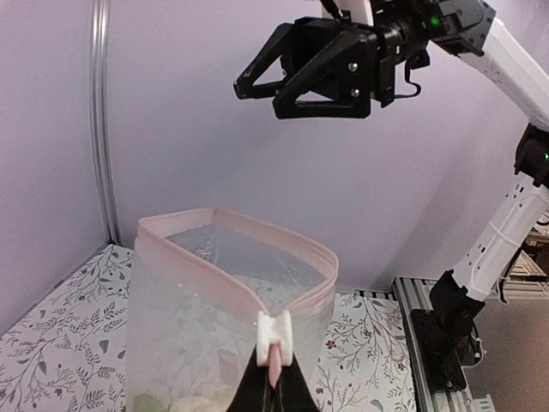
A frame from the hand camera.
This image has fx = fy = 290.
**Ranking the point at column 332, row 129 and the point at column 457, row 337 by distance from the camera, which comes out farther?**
point at column 332, row 129

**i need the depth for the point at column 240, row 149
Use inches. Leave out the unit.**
22.9

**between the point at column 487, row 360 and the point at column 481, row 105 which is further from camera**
point at column 481, row 105

